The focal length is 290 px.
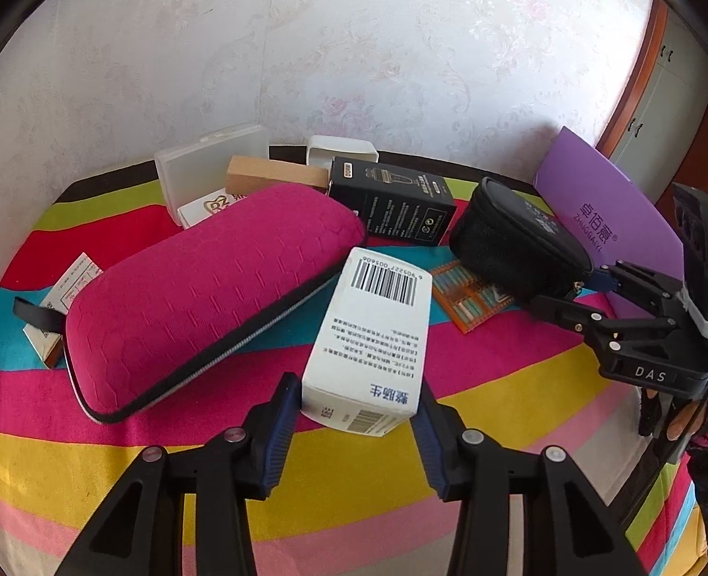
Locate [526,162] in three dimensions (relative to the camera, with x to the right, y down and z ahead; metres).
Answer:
(0.264, -0.196, 0.361)

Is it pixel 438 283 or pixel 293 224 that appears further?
pixel 438 283

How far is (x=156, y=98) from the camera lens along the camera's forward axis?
0.625 feet

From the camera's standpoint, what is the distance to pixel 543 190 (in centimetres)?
34.1

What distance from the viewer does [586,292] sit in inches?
8.89

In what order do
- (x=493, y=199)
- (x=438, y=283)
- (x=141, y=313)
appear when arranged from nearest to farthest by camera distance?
(x=141, y=313) → (x=493, y=199) → (x=438, y=283)

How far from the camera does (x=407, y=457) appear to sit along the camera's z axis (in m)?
0.11

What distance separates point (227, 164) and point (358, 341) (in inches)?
5.90

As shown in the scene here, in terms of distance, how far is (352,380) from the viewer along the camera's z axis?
0.301ft

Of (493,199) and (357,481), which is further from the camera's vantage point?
(493,199)

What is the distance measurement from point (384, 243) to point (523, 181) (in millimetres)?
328

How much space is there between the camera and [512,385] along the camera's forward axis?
0.14 m

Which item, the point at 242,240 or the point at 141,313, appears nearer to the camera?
the point at 141,313

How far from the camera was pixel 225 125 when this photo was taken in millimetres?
246

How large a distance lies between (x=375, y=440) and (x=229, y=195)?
165mm

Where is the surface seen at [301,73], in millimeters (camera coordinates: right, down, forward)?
(-50, -211, 225)

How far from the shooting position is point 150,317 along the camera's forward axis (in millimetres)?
85

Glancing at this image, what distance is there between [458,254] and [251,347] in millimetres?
142

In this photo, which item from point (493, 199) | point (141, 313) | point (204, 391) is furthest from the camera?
point (493, 199)

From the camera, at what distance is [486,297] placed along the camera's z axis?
17.8 cm

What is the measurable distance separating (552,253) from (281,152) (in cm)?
24.7

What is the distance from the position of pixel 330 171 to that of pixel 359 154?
0.243ft

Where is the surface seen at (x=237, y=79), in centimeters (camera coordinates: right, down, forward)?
(-11.1, -20.3, 21.0)
